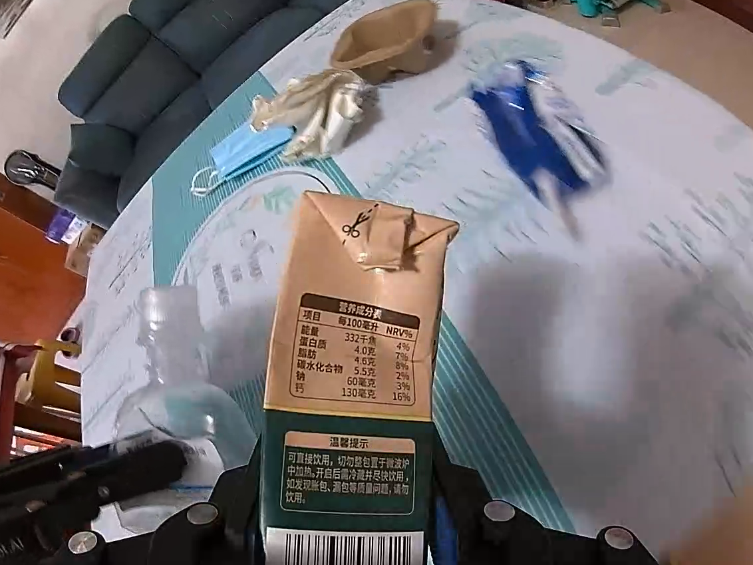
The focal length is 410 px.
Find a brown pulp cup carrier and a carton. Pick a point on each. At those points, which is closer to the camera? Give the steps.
Brown pulp cup carrier: at (390, 34), depth ≈ 34.5 cm
Carton: at (346, 476), depth ≈ 8.5 cm
Comparison: 8.5 < 34.5
Closer: carton
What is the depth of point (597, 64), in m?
0.239
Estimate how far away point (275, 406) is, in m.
0.088
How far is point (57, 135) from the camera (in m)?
2.038
